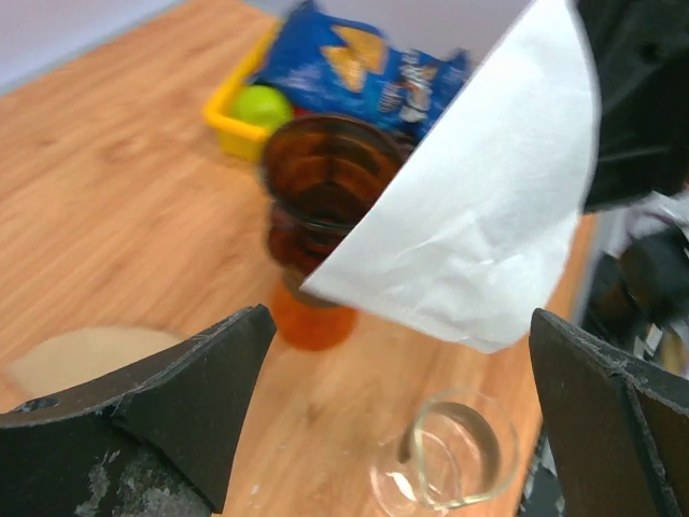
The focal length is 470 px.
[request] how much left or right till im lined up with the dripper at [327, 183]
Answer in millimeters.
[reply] left by 55
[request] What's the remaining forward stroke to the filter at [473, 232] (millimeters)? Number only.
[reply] 35
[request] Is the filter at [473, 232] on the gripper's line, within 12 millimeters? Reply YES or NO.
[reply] NO
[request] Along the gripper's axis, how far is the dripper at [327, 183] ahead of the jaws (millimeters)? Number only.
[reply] 198
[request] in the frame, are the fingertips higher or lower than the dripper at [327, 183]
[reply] lower
